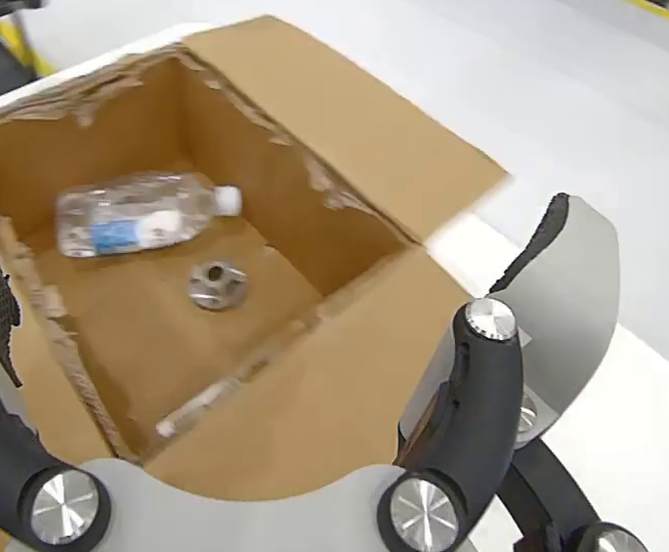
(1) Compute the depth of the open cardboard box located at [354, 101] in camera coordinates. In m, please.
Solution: 0.43 m
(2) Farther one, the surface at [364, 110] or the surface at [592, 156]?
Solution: The surface at [592, 156]
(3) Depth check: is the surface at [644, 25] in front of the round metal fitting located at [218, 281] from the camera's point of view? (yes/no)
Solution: No
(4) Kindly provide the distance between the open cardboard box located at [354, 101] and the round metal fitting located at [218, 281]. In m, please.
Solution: 0.21 m
